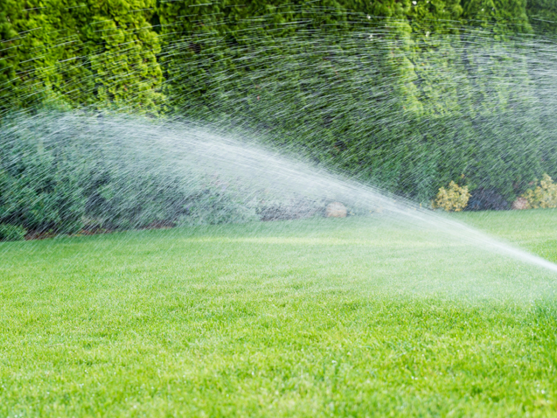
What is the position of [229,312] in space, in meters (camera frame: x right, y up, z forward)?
(-0.37, -0.78, 4.30)

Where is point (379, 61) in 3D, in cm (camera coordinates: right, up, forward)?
(212, 310, 1195)

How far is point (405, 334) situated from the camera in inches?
141

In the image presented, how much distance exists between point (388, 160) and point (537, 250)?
5.66 meters

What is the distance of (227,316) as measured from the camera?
13.8ft

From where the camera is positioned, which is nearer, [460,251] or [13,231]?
[460,251]

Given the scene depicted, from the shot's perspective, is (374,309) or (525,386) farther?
(374,309)

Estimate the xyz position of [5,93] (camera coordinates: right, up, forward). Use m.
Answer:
(-4.35, 1.83, 9.08)

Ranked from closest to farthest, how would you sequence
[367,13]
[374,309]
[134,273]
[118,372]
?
[118,372] < [374,309] < [134,273] < [367,13]

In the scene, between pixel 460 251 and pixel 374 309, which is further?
pixel 460 251

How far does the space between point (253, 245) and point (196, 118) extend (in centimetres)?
384

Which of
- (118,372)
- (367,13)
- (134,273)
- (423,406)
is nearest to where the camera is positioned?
(423,406)

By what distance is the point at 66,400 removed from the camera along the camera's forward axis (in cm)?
279

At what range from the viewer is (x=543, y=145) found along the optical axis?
13615 millimetres

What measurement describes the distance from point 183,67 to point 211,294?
6.65 meters

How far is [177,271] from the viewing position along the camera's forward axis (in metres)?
6.06

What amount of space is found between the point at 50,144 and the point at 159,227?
230cm

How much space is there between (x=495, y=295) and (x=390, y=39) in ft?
27.8

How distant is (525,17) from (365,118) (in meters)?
4.83

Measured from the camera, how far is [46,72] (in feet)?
30.6

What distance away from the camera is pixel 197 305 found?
179 inches

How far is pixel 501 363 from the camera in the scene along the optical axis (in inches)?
119

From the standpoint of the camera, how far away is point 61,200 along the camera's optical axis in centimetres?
913
